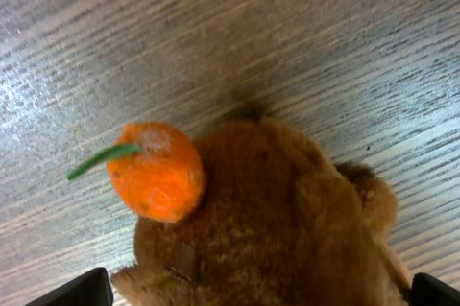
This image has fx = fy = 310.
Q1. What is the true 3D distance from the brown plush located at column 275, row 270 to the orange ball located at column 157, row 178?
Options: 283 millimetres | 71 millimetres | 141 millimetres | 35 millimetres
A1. 35 millimetres

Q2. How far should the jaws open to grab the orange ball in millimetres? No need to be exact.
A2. 21 millimetres

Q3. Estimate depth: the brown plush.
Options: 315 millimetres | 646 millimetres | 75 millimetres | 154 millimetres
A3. 75 millimetres

